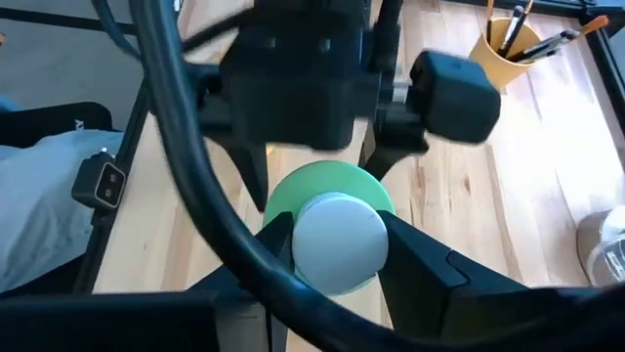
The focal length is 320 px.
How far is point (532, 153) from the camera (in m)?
0.469
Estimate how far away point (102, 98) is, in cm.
131.5
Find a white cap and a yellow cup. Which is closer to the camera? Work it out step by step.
White cap: pixel (339, 231), depth: about 9.0 cm
Yellow cup: pixel (502, 69), depth: about 40.9 cm
Compare the depths: 9.0 < 40.9
Answer: white cap
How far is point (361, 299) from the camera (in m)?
0.365
